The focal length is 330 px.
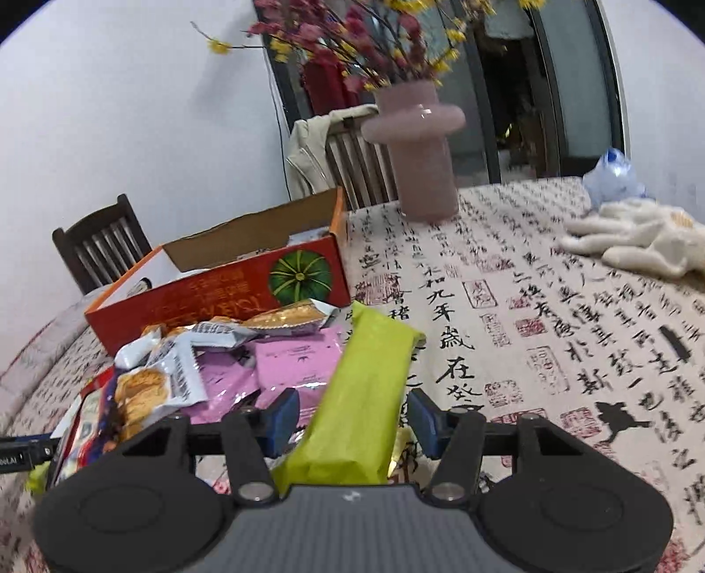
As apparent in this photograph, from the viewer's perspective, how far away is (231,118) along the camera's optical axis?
142.9 cm

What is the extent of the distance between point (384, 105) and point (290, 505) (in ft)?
1.438

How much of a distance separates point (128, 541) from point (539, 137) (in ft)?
12.475

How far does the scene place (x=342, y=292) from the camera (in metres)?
0.277

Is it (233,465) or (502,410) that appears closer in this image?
(233,465)

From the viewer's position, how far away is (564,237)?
27.8cm

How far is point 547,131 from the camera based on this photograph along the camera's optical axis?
99.08 inches

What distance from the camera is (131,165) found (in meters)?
1.019

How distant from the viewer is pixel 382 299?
28.1cm

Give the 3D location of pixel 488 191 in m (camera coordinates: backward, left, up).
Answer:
(-0.495, -0.228, 0.216)

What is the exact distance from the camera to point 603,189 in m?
0.285

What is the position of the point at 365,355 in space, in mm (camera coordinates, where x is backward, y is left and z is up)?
(-177, -6, -20)

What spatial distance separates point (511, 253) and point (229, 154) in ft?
5.552

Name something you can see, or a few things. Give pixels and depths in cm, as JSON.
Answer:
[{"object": "box", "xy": [220, 291], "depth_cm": 27.3}, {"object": "blue-white bag", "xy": [615, 176], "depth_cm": 26.5}, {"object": "long lime-green packet", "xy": [366, 379], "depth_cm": 16.3}]

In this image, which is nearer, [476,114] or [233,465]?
[233,465]

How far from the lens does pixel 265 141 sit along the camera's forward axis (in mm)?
1519

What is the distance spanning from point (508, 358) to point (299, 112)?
174.4 centimetres

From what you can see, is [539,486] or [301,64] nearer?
[539,486]
